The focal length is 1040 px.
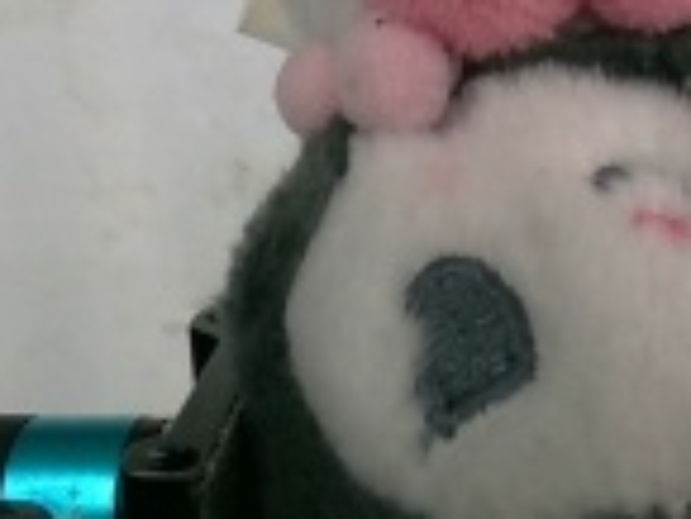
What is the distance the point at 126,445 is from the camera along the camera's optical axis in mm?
75

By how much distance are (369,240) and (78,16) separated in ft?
0.74

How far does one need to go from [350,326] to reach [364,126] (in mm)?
13

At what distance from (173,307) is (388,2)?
0.17 meters

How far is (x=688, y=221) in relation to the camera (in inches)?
2.27

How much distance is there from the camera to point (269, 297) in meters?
0.07

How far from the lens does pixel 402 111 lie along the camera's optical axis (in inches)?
2.45

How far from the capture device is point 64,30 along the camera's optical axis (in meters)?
0.26

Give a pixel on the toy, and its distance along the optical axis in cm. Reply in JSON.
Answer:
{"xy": [579, 373], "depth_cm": 5.4}

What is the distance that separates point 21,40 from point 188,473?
8.65 inches

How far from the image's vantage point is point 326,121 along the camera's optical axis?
0.07 meters

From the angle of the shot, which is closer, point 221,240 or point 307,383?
point 307,383

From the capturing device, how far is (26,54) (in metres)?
0.26

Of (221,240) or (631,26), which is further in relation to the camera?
(221,240)

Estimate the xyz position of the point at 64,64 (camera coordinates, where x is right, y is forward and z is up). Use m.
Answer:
(-0.067, 0.260, 0.047)

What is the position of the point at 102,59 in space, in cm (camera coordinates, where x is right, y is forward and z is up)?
(-5.8, 26.0, 4.8)

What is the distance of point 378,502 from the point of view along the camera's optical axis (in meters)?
0.06
